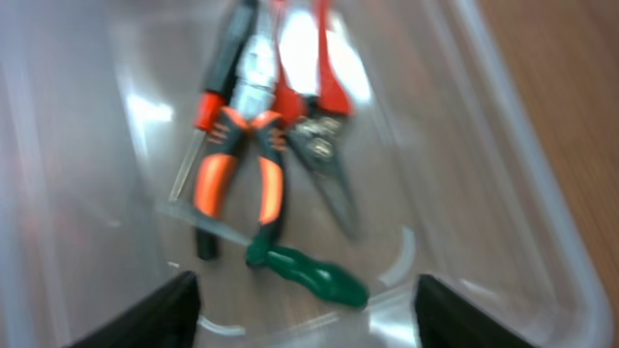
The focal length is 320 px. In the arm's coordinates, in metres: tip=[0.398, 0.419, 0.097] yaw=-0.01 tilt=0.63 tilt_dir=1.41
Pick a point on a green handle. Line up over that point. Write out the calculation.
Green handle: at (323, 276)
Where the gripper would land: (290, 261)
Gap right in the picture ≈ 0.019 m
Gap up in the picture ≈ -0.009 m
Picture right, in the arm's axes = (cos(yaw), sin(yaw)) = (cos(-0.01), sin(-0.01)) = (1.000, -0.010)
Picture up, in the arm's axes = (-sin(yaw), cos(yaw)) = (0.010, 1.000)
Move = gap right × picture right + gap up × picture up = 0.019 × (1.000, -0.010) + (-0.009) × (0.010, 1.000) = (0.019, -0.009) m
Target = tip + move = (0.398, 0.419) + (0.019, -0.009) = (0.417, 0.410) m
Distance to move = √(0.019² + (-0.009)²) = 0.021 m
Lined up to begin with (within 0.02 m)? 0.021 ≥ 0.02, so no
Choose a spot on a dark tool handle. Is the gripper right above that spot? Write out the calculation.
Dark tool handle: at (265, 125)
Where the gripper would land: (290, 261)
Gap right in the picture ≈ -0.017 m
Gap up in the picture ≈ 0.078 m
Picture right, in the arm's axes = (cos(yaw), sin(yaw)) = (cos(-0.01), sin(-0.01)) = (1.000, -0.010)
Picture up, in the arm's axes = (-sin(yaw), cos(yaw)) = (0.010, 1.000)
Move = gap right × picture right + gap up × picture up = -0.017 × (1.000, -0.010) + 0.078 × (0.010, 1.000) = (-0.016, 0.078) m
Target = tip + move = (0.398, 0.419) + (-0.016, 0.078) = (0.382, 0.497) m
Distance to move = √((-0.016)² + 0.078²) = 0.080 m
Lined up (within 0.02 m)? 0.080 ≥ 0.02, so no
